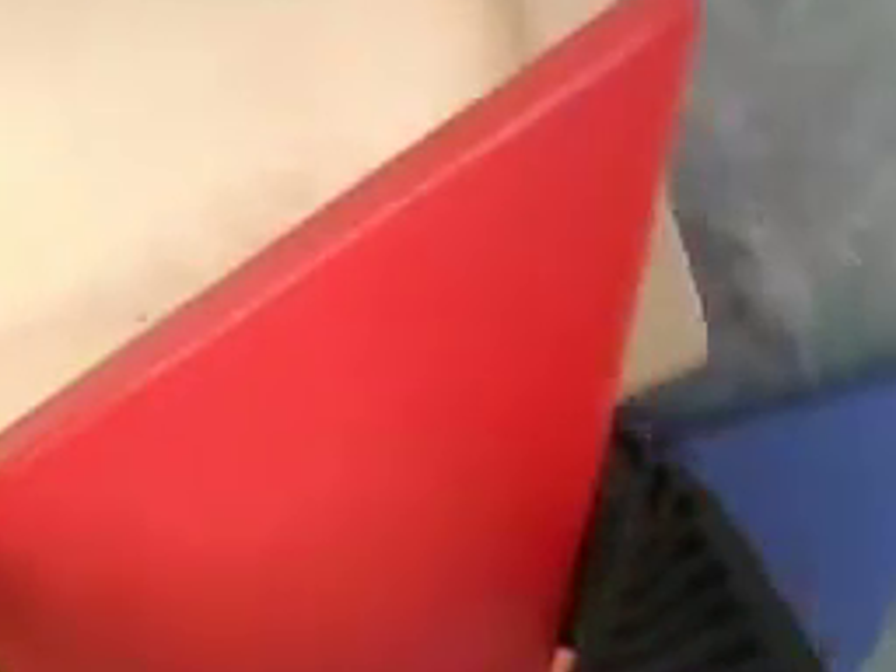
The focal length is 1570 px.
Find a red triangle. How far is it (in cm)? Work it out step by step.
Pixel: (260, 561)
Endpoints: (37, 410), (580, 531)
Size in the image = √((580 − 37)² + (531 − 410)²) = 556 px
Physical size ≈ 4.2 cm
Depth = focal length × physical size / size in the image = 1570 × 4.2 / 556 = 11.9 cm
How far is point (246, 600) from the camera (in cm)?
12.0
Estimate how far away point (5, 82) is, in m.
0.17
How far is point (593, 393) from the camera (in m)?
0.11
